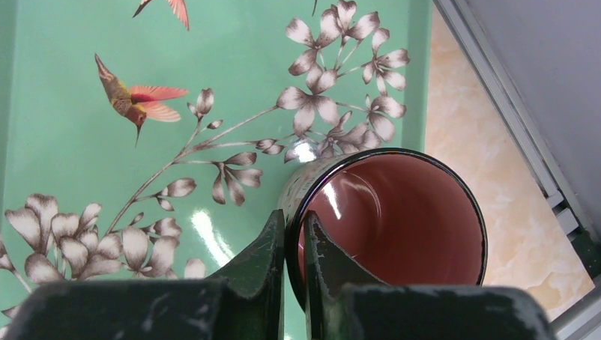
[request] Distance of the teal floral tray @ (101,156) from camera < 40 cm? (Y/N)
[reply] Y.
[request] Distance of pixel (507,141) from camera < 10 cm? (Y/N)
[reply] N.
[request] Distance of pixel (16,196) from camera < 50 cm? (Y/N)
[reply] Y.
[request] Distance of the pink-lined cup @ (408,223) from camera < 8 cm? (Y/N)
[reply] N.
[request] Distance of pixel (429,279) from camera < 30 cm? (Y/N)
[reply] Y.
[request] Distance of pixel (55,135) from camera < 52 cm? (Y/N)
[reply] Y.
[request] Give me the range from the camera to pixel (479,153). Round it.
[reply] 27 cm.
